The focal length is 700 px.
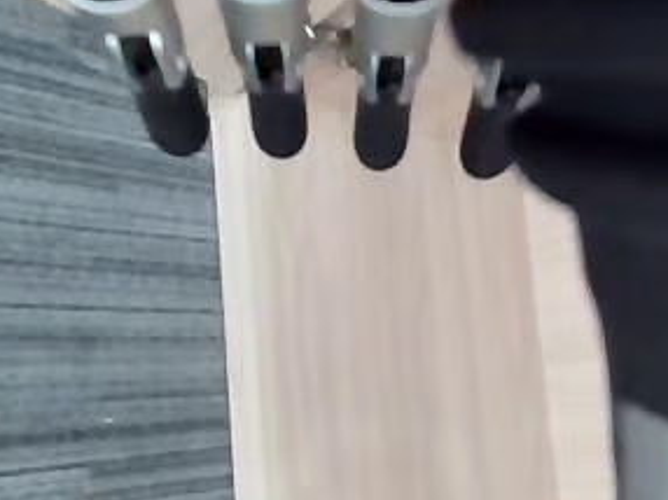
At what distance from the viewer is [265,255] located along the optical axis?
0.563m

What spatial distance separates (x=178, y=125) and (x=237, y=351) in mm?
440

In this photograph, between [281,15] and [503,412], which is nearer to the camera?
[281,15]

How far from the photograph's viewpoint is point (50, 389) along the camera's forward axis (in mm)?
510

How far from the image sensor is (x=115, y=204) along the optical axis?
571 mm

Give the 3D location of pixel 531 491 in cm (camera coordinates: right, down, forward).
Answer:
(19.6, 23.8, 67.0)

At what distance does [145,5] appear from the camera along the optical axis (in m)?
0.119

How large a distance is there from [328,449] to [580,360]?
282mm

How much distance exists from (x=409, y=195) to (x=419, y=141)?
55 millimetres

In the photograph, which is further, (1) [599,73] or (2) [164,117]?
(2) [164,117]

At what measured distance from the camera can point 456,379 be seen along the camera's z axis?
2.095 feet

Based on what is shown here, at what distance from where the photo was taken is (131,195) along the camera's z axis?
1.907ft

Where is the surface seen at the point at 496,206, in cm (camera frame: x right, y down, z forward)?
(16.6, -4.4, 71.8)

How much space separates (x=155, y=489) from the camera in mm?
537

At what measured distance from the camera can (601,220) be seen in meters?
0.051

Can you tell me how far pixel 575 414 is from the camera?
2.218ft

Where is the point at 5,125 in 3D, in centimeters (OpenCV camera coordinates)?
(-23.4, -8.8, 53.5)

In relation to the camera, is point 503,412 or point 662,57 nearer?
point 662,57

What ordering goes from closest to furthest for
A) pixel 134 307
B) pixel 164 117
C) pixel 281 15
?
pixel 281 15
pixel 164 117
pixel 134 307

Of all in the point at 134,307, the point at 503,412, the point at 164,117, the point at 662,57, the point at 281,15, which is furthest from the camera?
the point at 503,412

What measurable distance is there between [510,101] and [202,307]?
0.514 meters

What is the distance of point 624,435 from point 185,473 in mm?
548

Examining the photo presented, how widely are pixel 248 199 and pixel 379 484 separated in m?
0.257
